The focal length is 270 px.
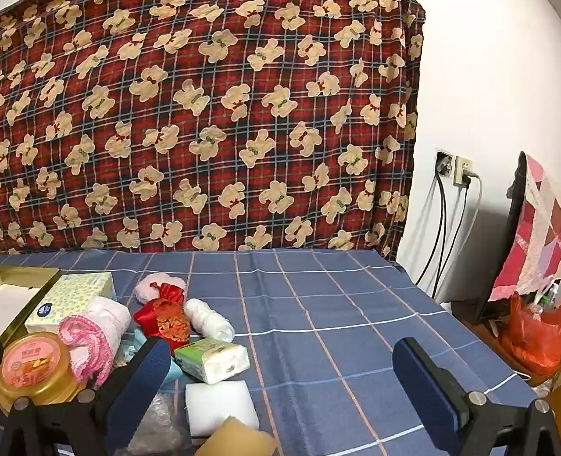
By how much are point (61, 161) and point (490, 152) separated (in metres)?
1.204

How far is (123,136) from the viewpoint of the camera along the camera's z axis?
0.456 metres

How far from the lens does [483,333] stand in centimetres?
65.2

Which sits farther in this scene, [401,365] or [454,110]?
[454,110]

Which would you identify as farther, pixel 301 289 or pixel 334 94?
pixel 334 94

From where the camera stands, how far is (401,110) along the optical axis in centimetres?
55.6

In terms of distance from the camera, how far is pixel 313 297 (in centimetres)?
43.1

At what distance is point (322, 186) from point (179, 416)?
531 mm

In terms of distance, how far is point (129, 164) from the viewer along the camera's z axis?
47.9 centimetres

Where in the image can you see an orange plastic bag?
(534, 335)

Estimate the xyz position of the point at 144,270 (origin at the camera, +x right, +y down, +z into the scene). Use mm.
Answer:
(-257, 75, 461)

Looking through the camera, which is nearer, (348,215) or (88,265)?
(88,265)

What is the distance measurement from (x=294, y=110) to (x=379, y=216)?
32.5 centimetres

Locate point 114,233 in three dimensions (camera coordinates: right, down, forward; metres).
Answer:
(-0.370, 0.003, 0.521)

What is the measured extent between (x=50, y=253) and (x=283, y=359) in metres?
0.591

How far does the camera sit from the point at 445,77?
602mm

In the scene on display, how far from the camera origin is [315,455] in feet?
0.536

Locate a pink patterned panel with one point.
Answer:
(541, 231)

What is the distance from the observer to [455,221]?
28.61 inches
